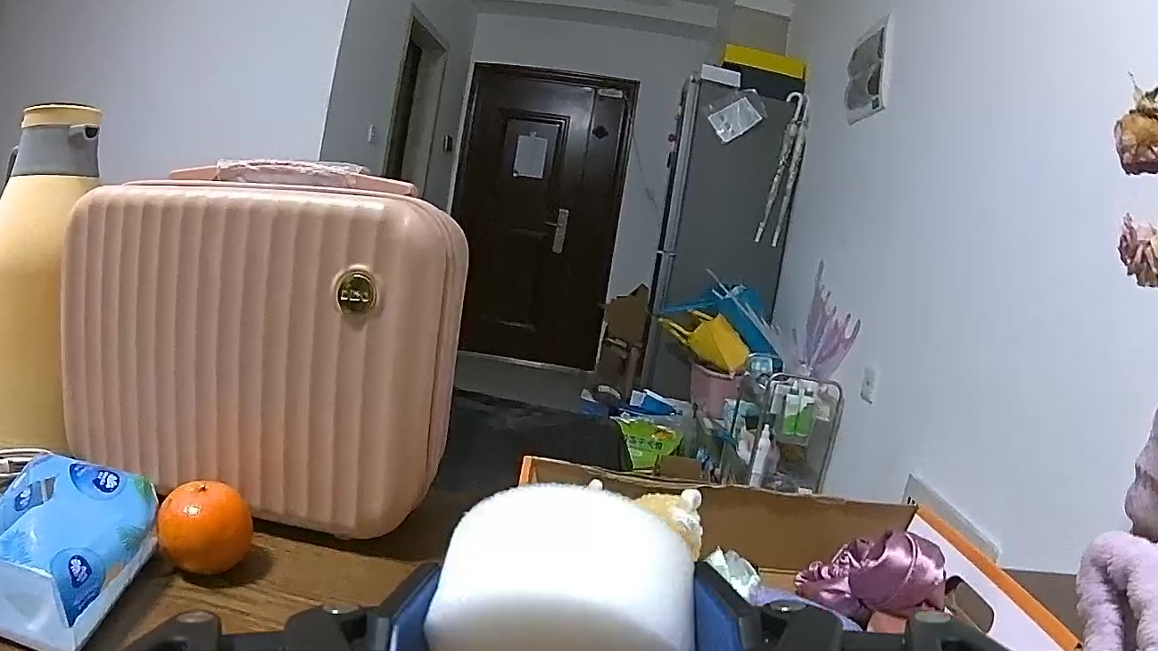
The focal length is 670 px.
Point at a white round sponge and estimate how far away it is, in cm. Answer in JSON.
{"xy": [566, 608], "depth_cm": 11.6}
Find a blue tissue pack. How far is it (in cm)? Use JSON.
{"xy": [45, 550], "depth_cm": 25.4}
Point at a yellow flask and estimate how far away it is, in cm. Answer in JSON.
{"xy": [31, 283], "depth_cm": 40.7}
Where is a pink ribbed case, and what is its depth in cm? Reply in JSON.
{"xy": [259, 354], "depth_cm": 39.8}
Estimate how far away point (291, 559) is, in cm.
41.1
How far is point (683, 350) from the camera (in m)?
2.86
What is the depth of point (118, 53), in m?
2.25
